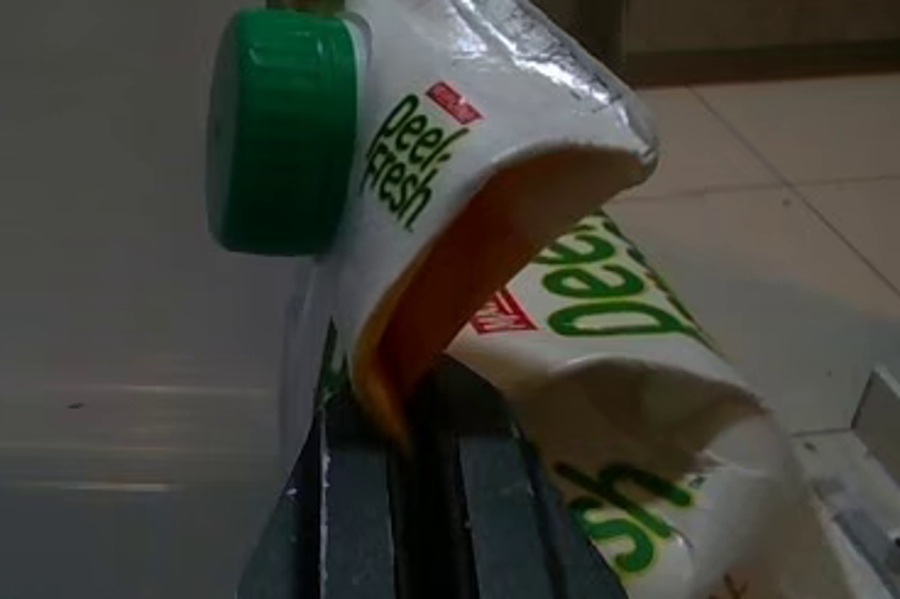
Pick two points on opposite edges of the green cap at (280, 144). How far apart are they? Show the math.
True span ≈ 2.6 cm
Opposite edges: (275, 255), (288, 11)
Span in pixels = √((288 - 275)² + (255 - 11)²) = 244 px
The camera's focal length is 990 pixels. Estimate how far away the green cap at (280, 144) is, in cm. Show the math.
Depth = focal length · true span / span in pixels = 990 · 2.6 / 244 = 10.5 cm
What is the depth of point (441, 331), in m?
0.091
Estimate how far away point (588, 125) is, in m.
0.080
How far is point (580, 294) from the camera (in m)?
0.129
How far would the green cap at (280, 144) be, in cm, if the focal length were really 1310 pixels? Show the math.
Depth = focal length · true span / span in pixels = 1310 · 2.6 / 244 = 14.0 cm
